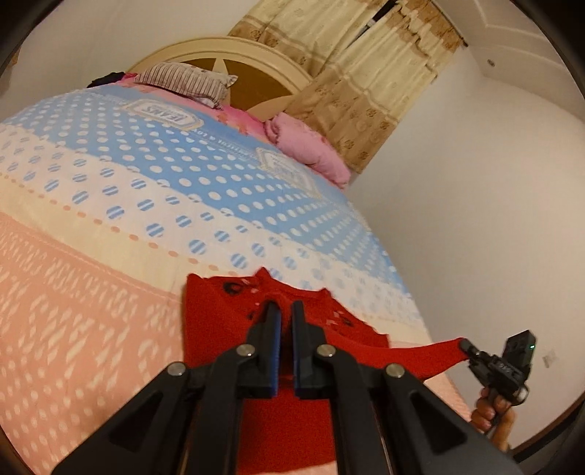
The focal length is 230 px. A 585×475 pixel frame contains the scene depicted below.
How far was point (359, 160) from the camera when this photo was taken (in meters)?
1.705

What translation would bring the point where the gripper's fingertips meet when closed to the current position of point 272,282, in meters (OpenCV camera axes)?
(-0.022, 0.022, 0.234)

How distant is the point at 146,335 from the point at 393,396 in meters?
0.242

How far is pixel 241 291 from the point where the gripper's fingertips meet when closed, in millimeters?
202

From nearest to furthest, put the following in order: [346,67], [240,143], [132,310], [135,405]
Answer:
[135,405] → [132,310] → [240,143] → [346,67]

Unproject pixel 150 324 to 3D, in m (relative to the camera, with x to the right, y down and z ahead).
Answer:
(-0.153, 0.087, 0.210)

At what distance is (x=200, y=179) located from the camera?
0.479 m

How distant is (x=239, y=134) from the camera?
0.926m

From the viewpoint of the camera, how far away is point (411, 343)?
1.707 feet

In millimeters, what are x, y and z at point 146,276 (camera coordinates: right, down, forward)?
(-178, 36, 246)

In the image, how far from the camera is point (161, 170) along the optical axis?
41.0 cm

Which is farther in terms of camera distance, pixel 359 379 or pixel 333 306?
pixel 333 306

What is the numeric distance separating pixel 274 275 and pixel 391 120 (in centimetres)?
179.5

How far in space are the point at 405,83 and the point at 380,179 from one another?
92.8 cm

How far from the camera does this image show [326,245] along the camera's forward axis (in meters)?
0.614

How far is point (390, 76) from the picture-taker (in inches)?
47.93

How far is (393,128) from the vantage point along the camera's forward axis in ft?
5.020

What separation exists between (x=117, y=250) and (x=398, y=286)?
0.849 meters

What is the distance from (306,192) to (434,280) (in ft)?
3.802

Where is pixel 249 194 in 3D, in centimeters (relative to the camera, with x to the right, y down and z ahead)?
(-9.4, -14.1, 56.4)

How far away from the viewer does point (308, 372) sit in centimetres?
7.0

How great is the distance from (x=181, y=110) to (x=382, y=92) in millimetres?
1472

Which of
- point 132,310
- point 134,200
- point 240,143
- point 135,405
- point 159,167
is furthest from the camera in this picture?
point 240,143

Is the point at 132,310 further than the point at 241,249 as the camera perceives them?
No

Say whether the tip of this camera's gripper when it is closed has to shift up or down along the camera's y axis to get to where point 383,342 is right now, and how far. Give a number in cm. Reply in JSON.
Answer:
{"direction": "down", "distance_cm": 16.4}

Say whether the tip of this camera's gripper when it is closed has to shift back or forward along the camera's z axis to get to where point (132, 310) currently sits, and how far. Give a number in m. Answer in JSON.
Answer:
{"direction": "forward", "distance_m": 0.075}

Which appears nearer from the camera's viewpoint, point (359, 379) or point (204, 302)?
point (359, 379)
